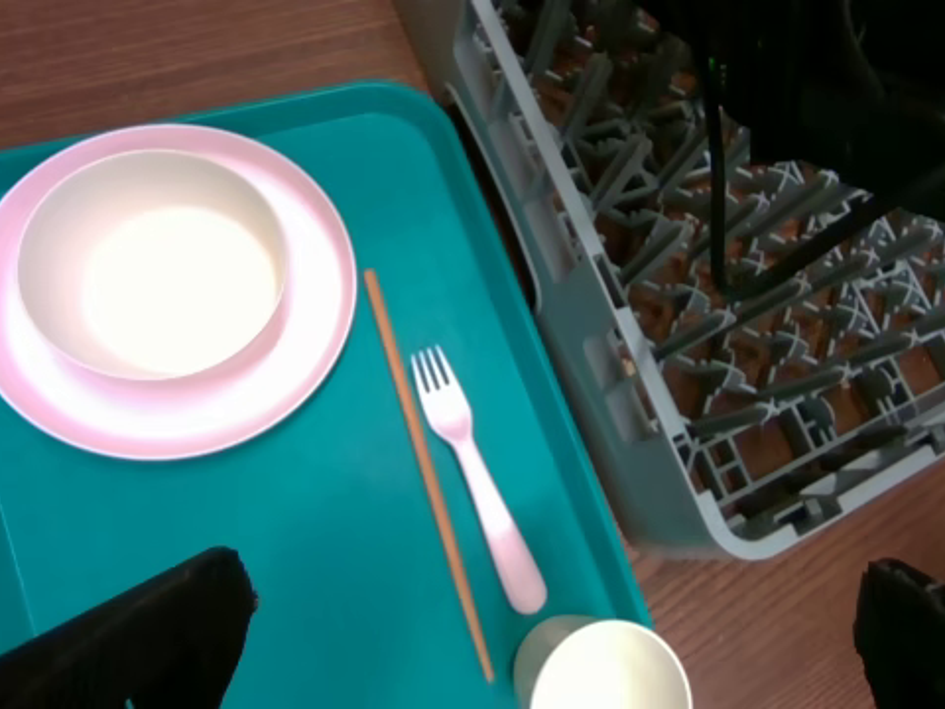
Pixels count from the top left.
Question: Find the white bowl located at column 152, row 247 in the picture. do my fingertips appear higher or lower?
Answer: In the picture, the fingertips appear lower than the white bowl located at column 152, row 247.

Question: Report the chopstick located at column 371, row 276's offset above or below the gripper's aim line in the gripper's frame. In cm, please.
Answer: The TCP, moving up or down in the gripper frame to center on the chopstick located at column 371, row 276, needs to go 5.1 cm down.

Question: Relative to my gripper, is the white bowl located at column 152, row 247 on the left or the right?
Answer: That's left.

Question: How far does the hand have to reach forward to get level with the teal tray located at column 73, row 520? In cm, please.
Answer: That'd be 17.7 cm.

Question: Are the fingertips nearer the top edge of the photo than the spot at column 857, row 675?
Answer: Yes.

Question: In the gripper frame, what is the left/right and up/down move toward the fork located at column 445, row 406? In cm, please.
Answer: To center the fork located at column 445, row 406 on the tool axis, the gripper moves 6.3 cm to the left and 11.6 cm down.

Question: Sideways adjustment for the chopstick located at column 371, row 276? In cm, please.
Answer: 10.8 cm to the left, roughly.

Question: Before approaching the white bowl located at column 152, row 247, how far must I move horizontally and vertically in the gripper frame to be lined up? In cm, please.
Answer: Move 22.2 cm to the left and 2.8 cm down.

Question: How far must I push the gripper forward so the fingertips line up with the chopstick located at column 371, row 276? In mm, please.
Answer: Around 288 mm to go.

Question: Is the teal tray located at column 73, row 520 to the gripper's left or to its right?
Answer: Going by the photo, left.

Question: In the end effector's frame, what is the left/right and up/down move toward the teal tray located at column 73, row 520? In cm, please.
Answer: Aligning the claw with the teal tray located at column 73, row 520 in the tool frame takes 24.1 cm to the left and 14.1 cm down.

